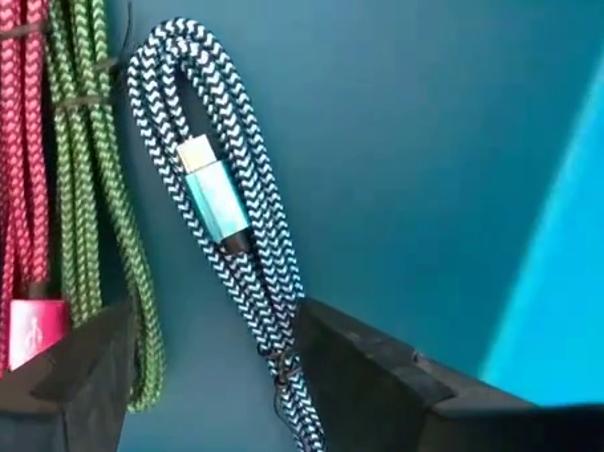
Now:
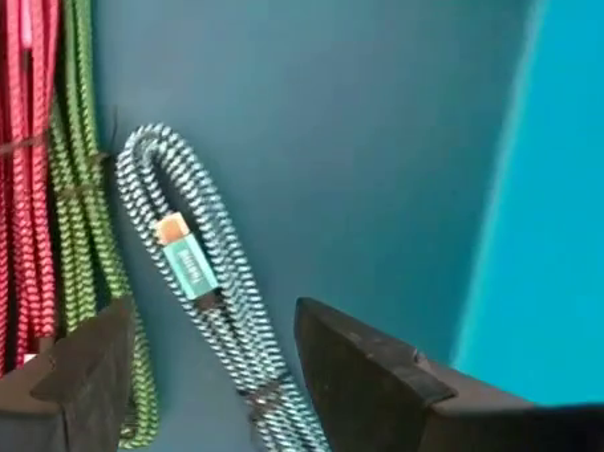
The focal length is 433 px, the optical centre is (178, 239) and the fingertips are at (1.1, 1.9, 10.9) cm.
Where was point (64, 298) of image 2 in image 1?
[60, 236]
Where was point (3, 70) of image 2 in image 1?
out of view
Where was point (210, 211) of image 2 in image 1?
[244, 134]
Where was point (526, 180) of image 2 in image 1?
out of view
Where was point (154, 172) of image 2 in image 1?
[176, 85]
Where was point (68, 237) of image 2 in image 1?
[67, 161]
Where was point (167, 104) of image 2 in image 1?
[196, 5]
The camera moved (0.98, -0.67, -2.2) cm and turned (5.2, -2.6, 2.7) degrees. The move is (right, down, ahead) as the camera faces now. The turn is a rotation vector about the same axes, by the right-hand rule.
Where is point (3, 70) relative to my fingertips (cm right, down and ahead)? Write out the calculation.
Same point in image 1: out of view, so can't triangulate
Depth by eye ≈ 12.2 cm
Right of the camera = (x − centre x) × depth ÷ focal length = (3 − 178) × 12.2 ÷ 433 = -4.9 cm
Down from the camera = (y − centre y) × depth ÷ focal length = (70 − 239) × 12.2 ÷ 433 = -4.8 cm
Offset = (right, down, depth) − fingertips = (-4.9, -4.8, 12.2) − (1.1, 1.9, 10.9) = (-6.0, -6.7, 1.3) cm
Between the fingers? no
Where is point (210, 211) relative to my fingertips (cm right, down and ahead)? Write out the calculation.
Same point in image 1: (244, 134)
Lens distortion: small
With the camera's turn undone = (244, 134) rotated by (-5.2, 2.6, -2.7) degrees = (259, 171)
Disparity in x = 259 − 210 = 49 px
Pixels from centre = 259 − 178 = 81 px
Depth = (focal length × move right − pixels from centre × move ahead) ÷ disparity = (433 × 0.98 − 81 × (-2.2)) ÷ 49 = (424.34 − (-178.2)) ÷ 49 = 602.54 ÷ 49 = 12.3 cm
Right of the camera = (x − centre x) × depth ÷ focal length = (210 − 178) × 12.3 ÷ 433 = 0.9 cm
Down from the camera = (y − centre y) × depth ÷ focal length = (211 − 239) × 12.3 ÷ 433 = -0.8 cm
Offset = (right, down, depth) − fingertips = (0.9, -0.8, 12.3) − (1.1, 1.9, 10.9) = (-0.2, -2.7, 1.4) cm
Between the fingers? no
